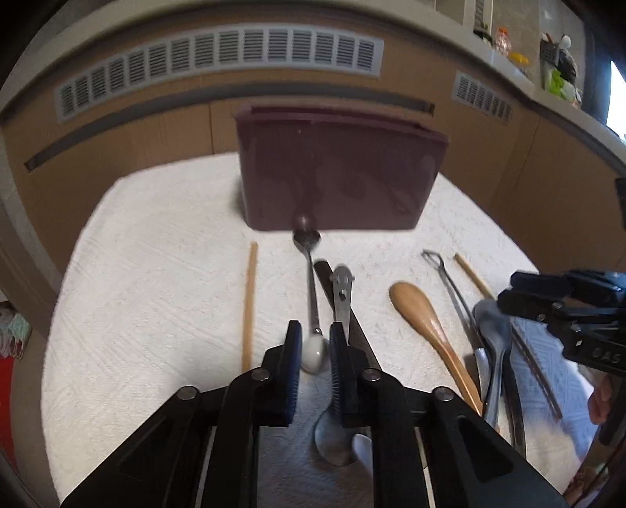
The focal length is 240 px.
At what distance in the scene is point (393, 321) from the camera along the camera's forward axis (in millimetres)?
160

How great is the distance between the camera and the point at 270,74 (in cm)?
28.3

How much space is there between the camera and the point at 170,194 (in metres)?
0.254

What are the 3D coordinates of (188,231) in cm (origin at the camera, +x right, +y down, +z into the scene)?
(-12.1, -3.2, 20.8)

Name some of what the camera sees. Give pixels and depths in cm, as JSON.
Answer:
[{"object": "white towel", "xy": [157, 297], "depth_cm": 15.3}, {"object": "slim metal spoon", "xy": [313, 289], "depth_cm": 17.4}]

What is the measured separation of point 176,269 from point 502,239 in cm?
38.4

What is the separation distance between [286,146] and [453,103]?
484 millimetres

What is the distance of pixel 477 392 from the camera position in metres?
0.118

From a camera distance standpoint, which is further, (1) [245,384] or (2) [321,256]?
(2) [321,256]

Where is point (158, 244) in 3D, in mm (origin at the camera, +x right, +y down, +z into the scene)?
(-146, -19, 192)

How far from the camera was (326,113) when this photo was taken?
0.674 feet

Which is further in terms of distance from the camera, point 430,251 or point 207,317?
point 430,251

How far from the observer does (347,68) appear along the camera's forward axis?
302 millimetres

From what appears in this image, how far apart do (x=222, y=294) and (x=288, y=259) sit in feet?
0.197

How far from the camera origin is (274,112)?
0.640 ft

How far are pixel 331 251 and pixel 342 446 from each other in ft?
0.493

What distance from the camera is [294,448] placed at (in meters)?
0.098

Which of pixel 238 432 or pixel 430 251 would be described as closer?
pixel 238 432
